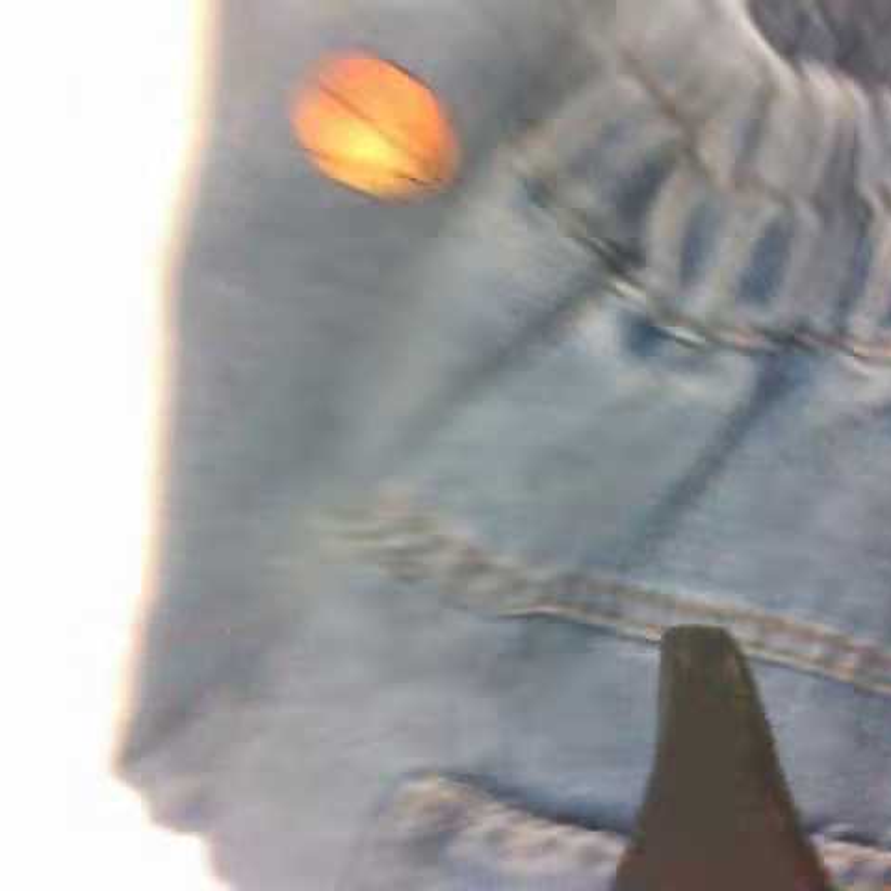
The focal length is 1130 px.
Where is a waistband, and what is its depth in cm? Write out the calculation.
Pixel: (776, 199)
Endpoints: (797, 342), (825, 67)
Size in the image = √((825 - 797)² + (342 - 67)²) = 276 px
Actual size ≈ 5.8 cm
Depth = focal length · actual size / size in the image = 1130 · 5.8 / 276 = 23.7 cm
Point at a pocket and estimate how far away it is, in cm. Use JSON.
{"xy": [442, 834], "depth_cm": 26.8}
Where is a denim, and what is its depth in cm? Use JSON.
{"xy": [726, 348], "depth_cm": 25.6}
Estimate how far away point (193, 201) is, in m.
0.257
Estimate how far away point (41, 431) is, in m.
0.269
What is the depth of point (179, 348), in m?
0.262
